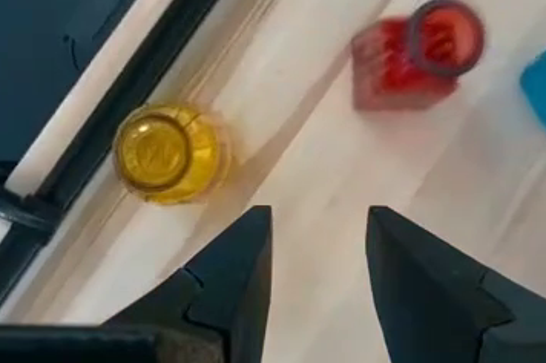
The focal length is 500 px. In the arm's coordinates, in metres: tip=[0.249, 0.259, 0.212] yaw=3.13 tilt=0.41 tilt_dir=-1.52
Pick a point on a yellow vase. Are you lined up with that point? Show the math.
Yellow vase: at (171, 140)
Where the gripper would land: (306, 191)
Gap right in the image ≈ -0.063 m
Gap up in the image ≈ 0.027 m
Image right, in the arm's axes = (cos(yaw), sin(yaw)) = (cos(3.13), sin(3.13)) = (-1.000, 0.012)
Image up, in the arm's axes = (-sin(yaw), cos(yaw)) = (-0.012, -1.000)
Move = gap right × image right + gap up × image up = -0.063 × (-1.000, 0.012) + 0.027 × (-0.012, -1.000) = (0.063, -0.028) m
Goal = tip + move = (0.249, 0.259) + (0.063, -0.028) = (0.312, 0.231) m
Distance to move = √(0.063² + (-0.028)²) = 0.069 m
Lined up (within 0.02 m)? 0.069 ≥ 0.02, so no
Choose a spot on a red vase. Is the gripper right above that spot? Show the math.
Red vase: at (416, 51)
Where the gripper would land: (306, 191)
Gap right in the image ≈ 0.048 m
Gap up in the image ≈ 0.068 m
Image right, in the arm's axes = (cos(yaw), sin(yaw)) = (cos(3.13), sin(3.13)) = (-1.000, 0.012)
Image up, in the arm's axes = (-sin(yaw), cos(yaw)) = (-0.012, -1.000)
Move = gap right × image right + gap up × image up = 0.048 × (-1.000, 0.012) + 0.068 × (-0.012, -1.000) = (-0.049, -0.067) m
Goal = tip + move = (0.249, 0.259) + (-0.049, -0.067) = (0.200, 0.192) m
Distance to move = √((-0.049)² + (-0.067)²) = 0.083 m
Lined up (within 0.02 m)? 0.083 ≥ 0.02, so no
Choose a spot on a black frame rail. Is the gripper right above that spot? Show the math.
Black frame rail: at (177, 25)
Where the gripper would land: (306, 191)
Gap right in the image ≈ -0.086 m
Gap up in the image ≈ 0.111 m
Image right, in the arm's axes = (cos(yaw), sin(yaw)) = (cos(3.13), sin(3.13)) = (-1.000, 0.012)
Image up, in the arm's axes = (-sin(yaw), cos(yaw)) = (-0.012, -1.000)
Move = gap right × image right + gap up × image up = -0.086 × (-1.000, 0.012) + 0.111 × (-0.012, -1.000) = (0.085, -0.112) m
Goal = tip + move = (0.249, 0.259) + (0.085, -0.112) = (0.334, 0.147) m
Distance to move = √(0.085² + (-0.112)²) = 0.141 m
Lined up (within 0.02 m)? 0.141 ≥ 0.02, so no
